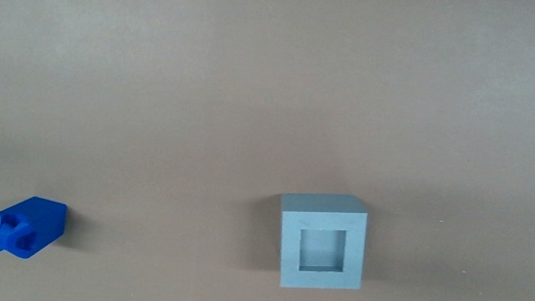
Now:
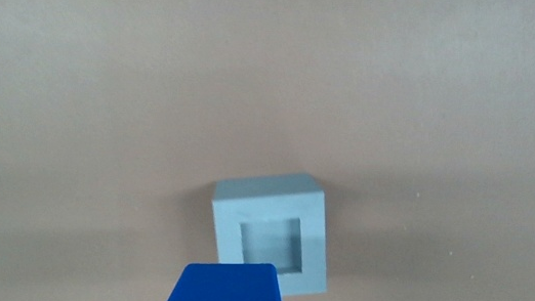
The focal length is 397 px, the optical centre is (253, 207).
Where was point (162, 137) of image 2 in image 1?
[244, 156]
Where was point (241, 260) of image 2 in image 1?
[298, 258]
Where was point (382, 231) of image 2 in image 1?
[409, 247]
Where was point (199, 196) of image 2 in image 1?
[265, 203]
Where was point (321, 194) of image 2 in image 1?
[365, 214]
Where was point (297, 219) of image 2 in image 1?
[344, 231]
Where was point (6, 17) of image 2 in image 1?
[141, 58]
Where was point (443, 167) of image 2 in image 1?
[464, 201]
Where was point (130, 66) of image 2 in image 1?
[227, 100]
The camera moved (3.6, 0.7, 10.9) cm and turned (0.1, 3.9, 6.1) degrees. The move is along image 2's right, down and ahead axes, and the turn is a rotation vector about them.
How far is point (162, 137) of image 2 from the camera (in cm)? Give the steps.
In image 1: (244, 156)
Lens distortion: small
With the camera's turn undone = (244, 156) rotated by (-0.1, -3.9, -6.1) degrees = (212, 159)
Shift in x = 212 - 162 = 50 px
Pixels from centre = 212 - 253 = -41 px
Depth = (focal length · move right - pixels from centre · move ahead) / shift = (397 · 3.6 - (-41) · 10.9) / 50 = (1429.2 - (-446.9)) / 50 = 1876.1 / 50 = 37.5 cm
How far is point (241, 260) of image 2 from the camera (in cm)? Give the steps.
In image 1: (298, 258)
Lens distortion: small
With the camera's turn undone = (298, 258) rotated by (-0.1, -3.9, -6.1) degrees = (276, 255)
Shift in x = 276 - 241 = 35 px
Pixels from centre = 276 - 253 = 23 px
Depth = (focal length · move right - pixels from centre · move ahead) / shift = (397 · 3.6 - 23 · 10.9) / 35 = (1429.2 - 250.7) / 35 = 1178.5 / 35 = 33.7 cm
